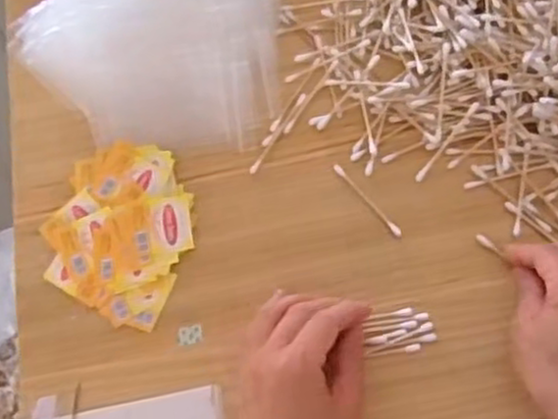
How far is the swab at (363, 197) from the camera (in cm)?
52.6
